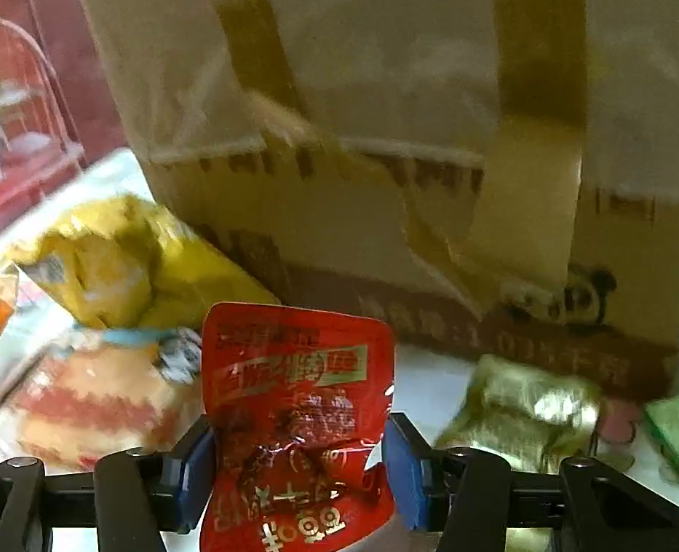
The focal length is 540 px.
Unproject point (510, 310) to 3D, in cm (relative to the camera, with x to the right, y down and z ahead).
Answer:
(8.1, 1.6, 24.9)

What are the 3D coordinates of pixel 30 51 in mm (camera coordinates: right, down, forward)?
(-557, -420, 821)

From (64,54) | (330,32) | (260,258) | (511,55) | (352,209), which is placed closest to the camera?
(511,55)

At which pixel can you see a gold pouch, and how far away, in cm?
(525,411), 20.8 cm

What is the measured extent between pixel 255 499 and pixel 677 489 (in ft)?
0.559

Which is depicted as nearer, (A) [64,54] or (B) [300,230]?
(B) [300,230]

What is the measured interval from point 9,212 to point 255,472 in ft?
3.272

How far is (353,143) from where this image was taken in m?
0.238

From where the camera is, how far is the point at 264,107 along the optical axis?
9.79 inches

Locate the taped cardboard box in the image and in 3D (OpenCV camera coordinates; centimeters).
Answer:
(437,84), at (3.9, -7.5, 20.2)

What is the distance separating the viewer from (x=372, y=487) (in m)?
0.135

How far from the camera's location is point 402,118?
8.62 inches

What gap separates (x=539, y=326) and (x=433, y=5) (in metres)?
0.149

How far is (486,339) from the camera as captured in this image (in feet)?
0.871

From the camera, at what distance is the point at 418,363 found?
27.2cm

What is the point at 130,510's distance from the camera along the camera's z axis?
7.1 cm

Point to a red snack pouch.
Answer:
[303,419]

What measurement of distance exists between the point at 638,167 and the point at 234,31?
0.181 meters

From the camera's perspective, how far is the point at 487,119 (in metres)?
0.199

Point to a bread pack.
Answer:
[102,404]

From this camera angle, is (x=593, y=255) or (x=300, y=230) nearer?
(x=593, y=255)
